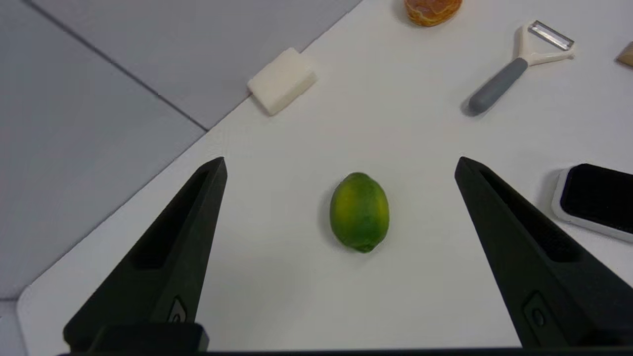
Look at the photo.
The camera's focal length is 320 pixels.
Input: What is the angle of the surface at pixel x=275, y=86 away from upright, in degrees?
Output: 87
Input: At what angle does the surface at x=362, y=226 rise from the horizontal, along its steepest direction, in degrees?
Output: 25
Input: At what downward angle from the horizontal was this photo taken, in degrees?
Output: 68
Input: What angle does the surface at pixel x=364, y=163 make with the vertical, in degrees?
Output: 90
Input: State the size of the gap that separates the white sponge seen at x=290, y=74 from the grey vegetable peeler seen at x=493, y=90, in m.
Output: 0.200
